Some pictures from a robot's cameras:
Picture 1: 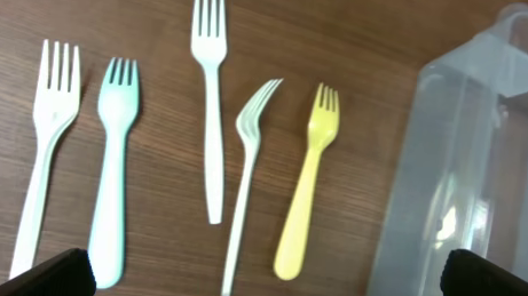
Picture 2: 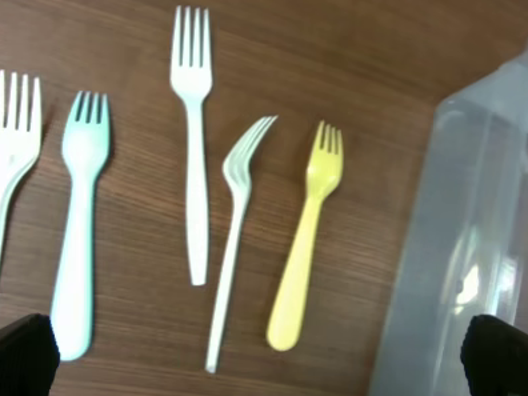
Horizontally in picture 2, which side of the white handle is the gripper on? Right.
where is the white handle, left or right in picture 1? Left.
